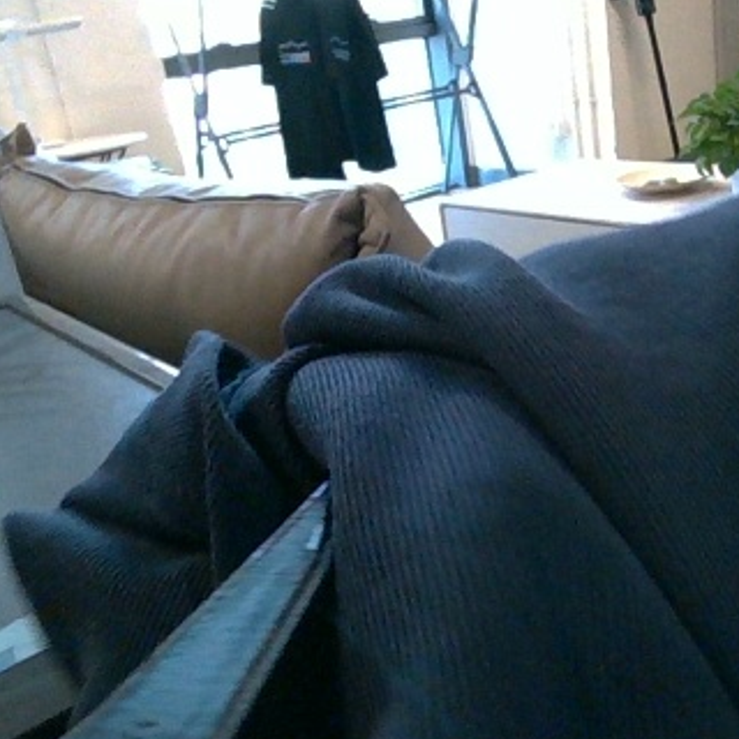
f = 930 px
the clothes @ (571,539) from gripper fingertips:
0.020 metres
